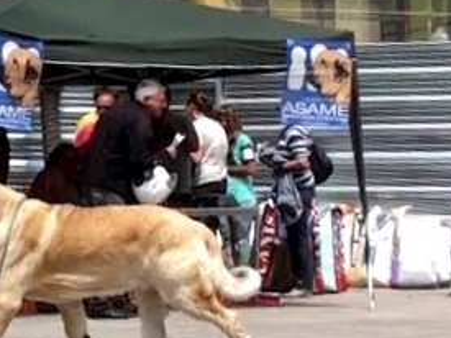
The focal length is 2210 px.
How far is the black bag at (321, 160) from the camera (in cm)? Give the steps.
Edge pixels: (314, 141), (326, 181)
Real size ≈ 36.1 cm
Size in the image = √((326 − 314)² + (181 − 141)²) = 42 px
Distance = focal length × real size / size in the image = 2210 × 36.1 / 42 = 1899.5 cm
